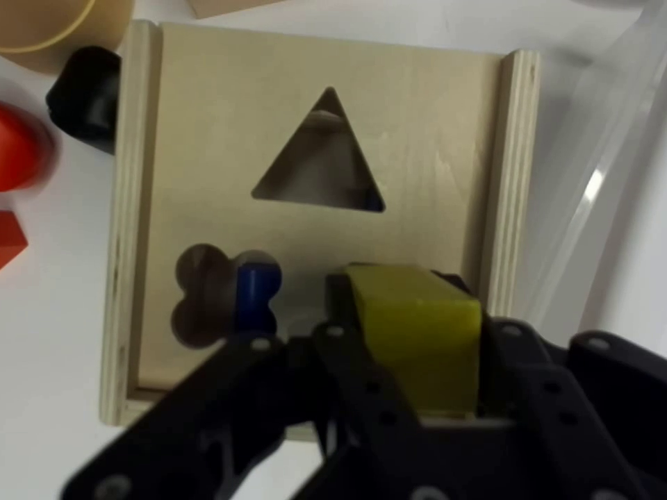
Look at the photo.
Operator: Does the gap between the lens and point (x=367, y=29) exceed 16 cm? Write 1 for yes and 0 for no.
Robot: 1
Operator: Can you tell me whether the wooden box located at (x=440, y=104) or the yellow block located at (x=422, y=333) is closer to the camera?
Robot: The yellow block is closest.
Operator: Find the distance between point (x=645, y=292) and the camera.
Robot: Around 20.7 cm.
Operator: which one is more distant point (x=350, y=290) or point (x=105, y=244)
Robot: point (x=105, y=244)
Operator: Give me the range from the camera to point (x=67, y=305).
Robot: The depth is 30.7 cm.
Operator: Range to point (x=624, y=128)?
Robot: Point (x=624, y=128) sits about 21.5 cm away.
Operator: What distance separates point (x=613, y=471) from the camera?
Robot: Looks like 7.7 cm.
